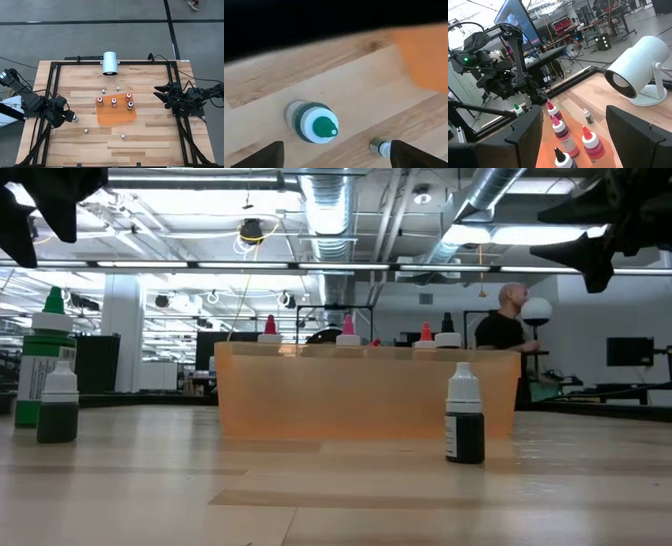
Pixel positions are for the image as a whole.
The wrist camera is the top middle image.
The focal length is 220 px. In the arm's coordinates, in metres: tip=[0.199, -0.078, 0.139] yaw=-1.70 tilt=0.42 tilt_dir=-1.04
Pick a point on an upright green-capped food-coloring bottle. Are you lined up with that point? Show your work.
Upright green-capped food-coloring bottle: pixel (317, 122)
Spot straight below the gripper: (311, 134)
Gap right in the picture ≈ 0.005 m
Gap up in the picture ≈ 0.009 m
Picture right, in the arm's axes = (cos(yaw), sin(yaw)) = (cos(-1.70), sin(-1.70)) = (-0.129, -0.992)
Picture up, in the arm's axes = (-sin(yaw), cos(yaw)) = (0.992, -0.129)
Move = gap right × picture right + gap up × picture up = 0.005 × (-0.129, -0.992) + 0.009 × (0.992, -0.129) = (0.008, -0.006) m
New position = tip + move = (0.199, -0.078) + (0.008, -0.006) = (0.207, -0.084) m
Length of the move = √(0.008² + (-0.006)²) = 0.010 m
Lined up (within 0.02 m)? 0.010 < 0.02, so yes
